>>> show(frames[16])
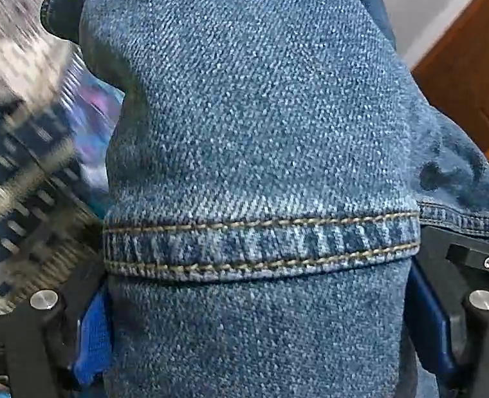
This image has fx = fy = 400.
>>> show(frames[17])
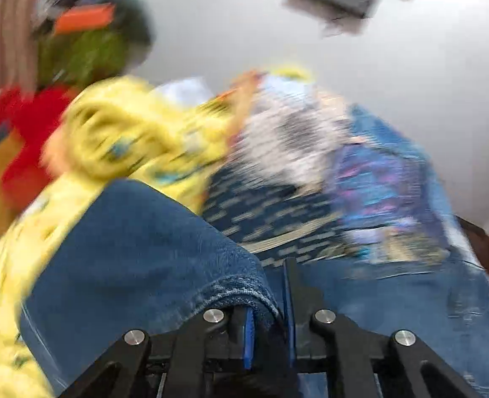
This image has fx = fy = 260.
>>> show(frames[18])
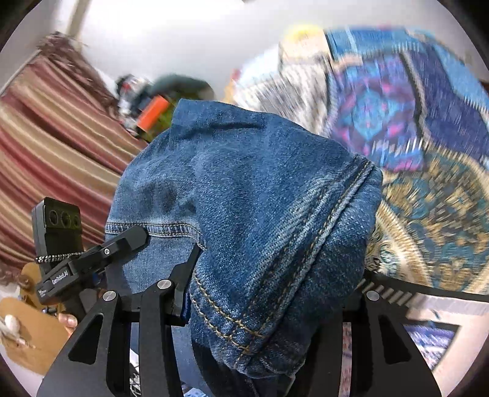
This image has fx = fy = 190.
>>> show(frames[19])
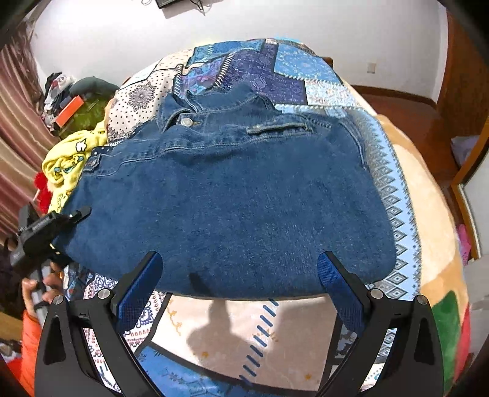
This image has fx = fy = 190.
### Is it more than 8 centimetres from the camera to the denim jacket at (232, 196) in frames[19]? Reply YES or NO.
YES

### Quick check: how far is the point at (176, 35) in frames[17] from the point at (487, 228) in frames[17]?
They're about 286.1 centimetres apart.

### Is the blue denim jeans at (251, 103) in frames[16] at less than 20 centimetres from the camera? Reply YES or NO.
YES

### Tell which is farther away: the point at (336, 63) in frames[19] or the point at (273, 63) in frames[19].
the point at (336, 63) in frames[19]

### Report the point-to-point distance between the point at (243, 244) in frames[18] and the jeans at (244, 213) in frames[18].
About 1.4 centimetres, straight-line.

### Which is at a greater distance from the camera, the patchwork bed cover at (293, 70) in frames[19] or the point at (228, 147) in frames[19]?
The patchwork bed cover at (293, 70) in frames[19] is deeper.

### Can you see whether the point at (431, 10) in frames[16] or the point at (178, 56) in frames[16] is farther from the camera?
The point at (431, 10) in frames[16], by depth.

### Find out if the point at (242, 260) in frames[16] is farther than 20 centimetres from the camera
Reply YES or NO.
NO

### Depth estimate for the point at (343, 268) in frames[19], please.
I'd estimate 8.4 centimetres.

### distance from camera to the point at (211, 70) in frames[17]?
133.1 centimetres.

